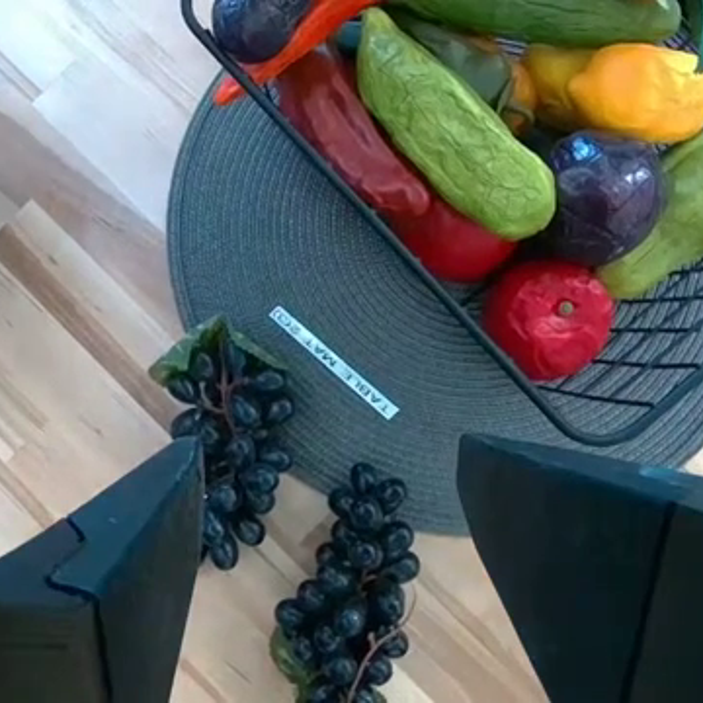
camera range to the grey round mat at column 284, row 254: 15.9 inches.
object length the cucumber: 4.9 inches.
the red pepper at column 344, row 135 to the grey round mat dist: 4.2 inches.
